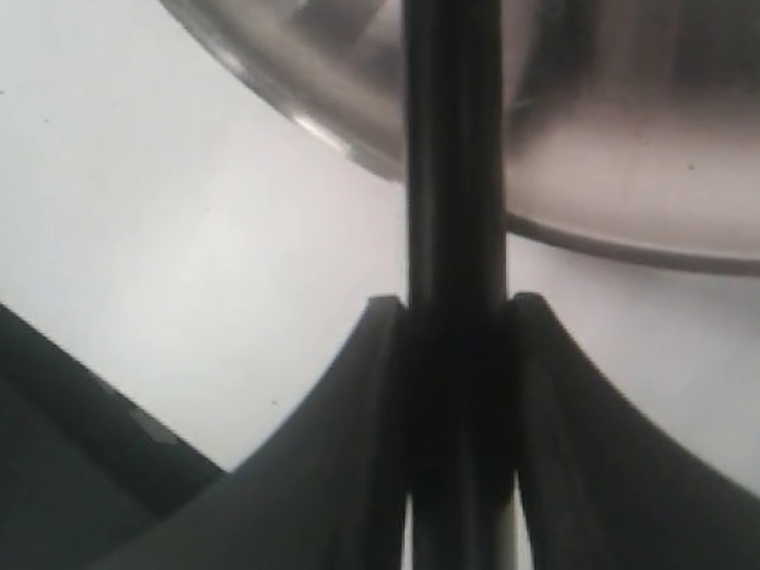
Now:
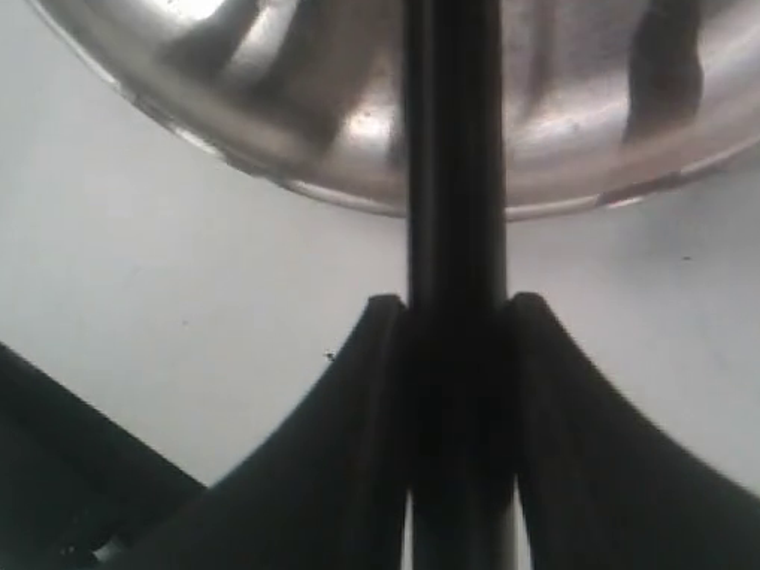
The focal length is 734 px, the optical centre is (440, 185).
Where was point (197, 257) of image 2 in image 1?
hidden
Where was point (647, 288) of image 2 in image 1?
out of view
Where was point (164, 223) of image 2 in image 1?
hidden
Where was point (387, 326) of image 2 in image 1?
on the gripper
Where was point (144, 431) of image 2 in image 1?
hidden
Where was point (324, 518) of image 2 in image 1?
on the gripper
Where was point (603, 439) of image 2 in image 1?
on the gripper
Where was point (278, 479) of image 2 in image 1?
on the gripper
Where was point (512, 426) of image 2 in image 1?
on the gripper
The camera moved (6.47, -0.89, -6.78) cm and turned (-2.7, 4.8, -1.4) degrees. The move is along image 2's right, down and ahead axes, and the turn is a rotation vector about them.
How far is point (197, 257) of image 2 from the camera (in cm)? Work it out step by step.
Same point in image 1: hidden, so can't triangulate
Estimated depth: about 21.9 cm
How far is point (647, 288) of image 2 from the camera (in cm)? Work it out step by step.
Same point in image 1: out of view, so can't triangulate
Estimated depth: about 18.5 cm
